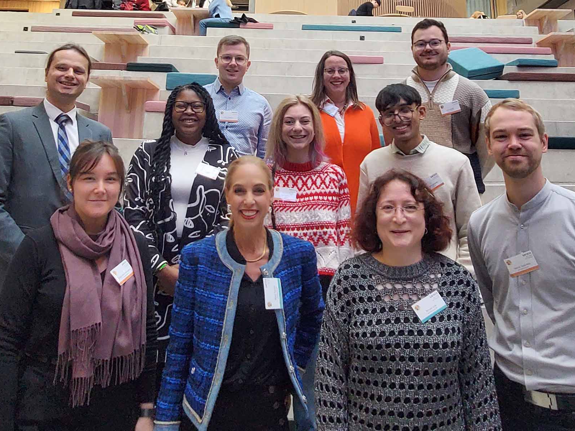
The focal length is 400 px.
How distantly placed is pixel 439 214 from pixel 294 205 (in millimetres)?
537

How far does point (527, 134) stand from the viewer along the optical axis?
108cm

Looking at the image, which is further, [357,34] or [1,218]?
[357,34]

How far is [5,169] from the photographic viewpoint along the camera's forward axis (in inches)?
51.2

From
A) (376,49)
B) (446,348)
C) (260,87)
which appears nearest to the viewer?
(446,348)

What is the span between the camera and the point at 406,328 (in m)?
0.92

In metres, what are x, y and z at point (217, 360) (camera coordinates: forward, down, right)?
(1.03, 0.37, -0.18)

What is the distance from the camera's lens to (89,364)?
3.34 ft

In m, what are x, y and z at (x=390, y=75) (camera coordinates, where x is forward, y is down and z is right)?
(4.15, -1.46, 1.07)

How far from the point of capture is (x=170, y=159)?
147 cm

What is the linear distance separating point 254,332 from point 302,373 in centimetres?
24

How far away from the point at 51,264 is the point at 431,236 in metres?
0.97

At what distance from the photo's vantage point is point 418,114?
1434 millimetres

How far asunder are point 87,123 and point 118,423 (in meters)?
1.08

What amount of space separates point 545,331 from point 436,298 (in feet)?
1.17

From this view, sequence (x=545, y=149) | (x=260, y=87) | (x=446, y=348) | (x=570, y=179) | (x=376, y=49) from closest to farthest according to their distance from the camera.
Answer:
(x=446, y=348) < (x=545, y=149) < (x=570, y=179) < (x=260, y=87) < (x=376, y=49)

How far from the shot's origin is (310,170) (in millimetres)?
1485

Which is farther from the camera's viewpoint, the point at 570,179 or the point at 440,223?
the point at 570,179

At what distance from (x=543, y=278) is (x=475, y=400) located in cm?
37

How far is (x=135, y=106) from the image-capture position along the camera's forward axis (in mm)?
3487

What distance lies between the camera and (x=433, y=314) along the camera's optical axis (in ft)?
3.04

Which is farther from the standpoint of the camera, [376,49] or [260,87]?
[376,49]

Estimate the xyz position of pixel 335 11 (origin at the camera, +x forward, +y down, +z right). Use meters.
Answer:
(7.86, -4.01, 0.94)
